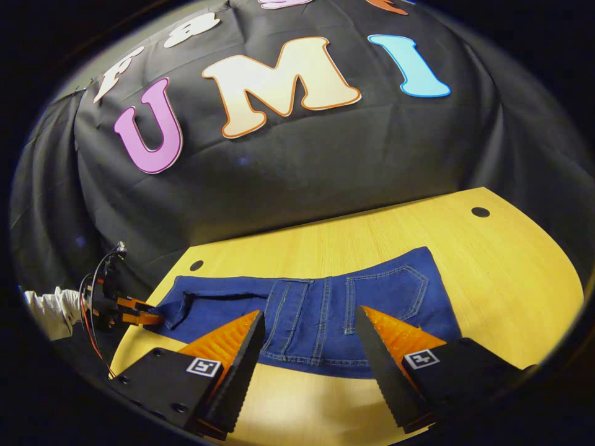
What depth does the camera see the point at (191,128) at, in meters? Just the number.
0.442

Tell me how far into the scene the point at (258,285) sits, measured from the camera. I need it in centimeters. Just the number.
38.9

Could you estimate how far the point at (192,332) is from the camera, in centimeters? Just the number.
30.0

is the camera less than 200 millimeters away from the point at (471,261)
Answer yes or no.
no

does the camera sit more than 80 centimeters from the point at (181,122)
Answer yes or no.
no

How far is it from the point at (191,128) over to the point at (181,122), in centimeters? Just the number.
4.6

